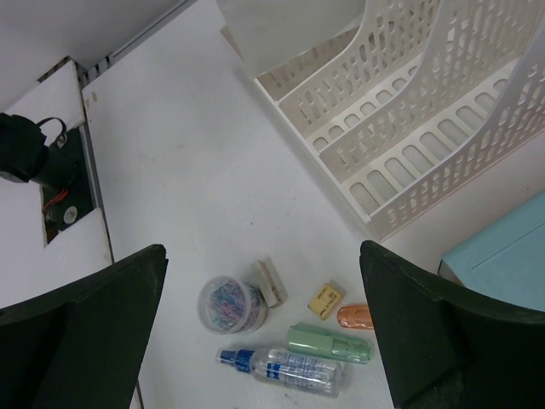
<question>Would you say the yellow eraser is less than 11 in from the gripper's fingertips? Write 1 for yes and 0 for no.</question>
<answer>1</answer>
